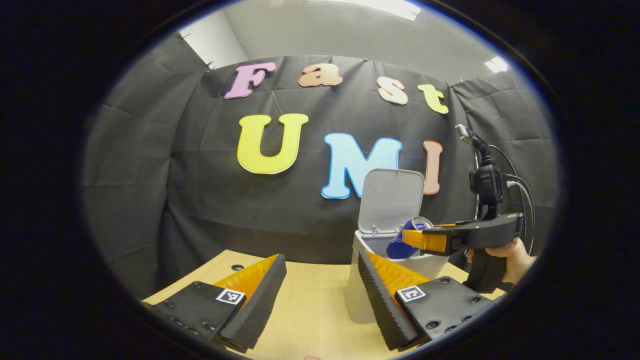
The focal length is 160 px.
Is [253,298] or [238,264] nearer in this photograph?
[253,298]

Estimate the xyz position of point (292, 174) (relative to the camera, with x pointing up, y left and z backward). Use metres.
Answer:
(0.055, 0.122, -0.714)

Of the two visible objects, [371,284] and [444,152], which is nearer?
[371,284]

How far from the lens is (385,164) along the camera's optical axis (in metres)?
0.697

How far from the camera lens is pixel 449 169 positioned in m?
0.693

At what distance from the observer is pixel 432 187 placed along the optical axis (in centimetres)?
67.8

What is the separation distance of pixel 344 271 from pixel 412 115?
994 mm

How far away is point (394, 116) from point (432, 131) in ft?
0.835

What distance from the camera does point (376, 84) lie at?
688 mm

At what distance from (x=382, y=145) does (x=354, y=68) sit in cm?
57.4

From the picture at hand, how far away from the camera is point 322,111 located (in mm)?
713

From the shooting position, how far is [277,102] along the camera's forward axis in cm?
70.7

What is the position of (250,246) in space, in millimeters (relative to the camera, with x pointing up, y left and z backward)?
(-360, 356, -715)

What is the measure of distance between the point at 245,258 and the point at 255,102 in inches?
37.04

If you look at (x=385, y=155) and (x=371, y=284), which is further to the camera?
(x=385, y=155)

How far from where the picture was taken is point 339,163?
694 millimetres

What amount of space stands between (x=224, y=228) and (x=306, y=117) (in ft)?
2.525

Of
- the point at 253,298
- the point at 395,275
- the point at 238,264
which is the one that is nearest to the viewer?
the point at 253,298

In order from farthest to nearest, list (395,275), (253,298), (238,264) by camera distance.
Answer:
(238,264), (395,275), (253,298)

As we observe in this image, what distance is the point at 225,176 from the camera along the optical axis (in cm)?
69.5

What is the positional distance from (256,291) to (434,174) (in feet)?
2.920

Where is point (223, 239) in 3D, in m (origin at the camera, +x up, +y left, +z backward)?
(-0.335, 0.523, -0.707)

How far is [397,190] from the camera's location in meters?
0.458
